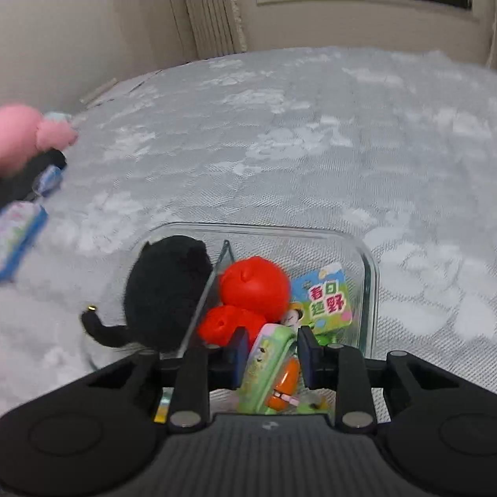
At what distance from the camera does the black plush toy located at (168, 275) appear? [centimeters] 19.0 centimetres
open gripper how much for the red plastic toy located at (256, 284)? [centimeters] 4.9 centimetres
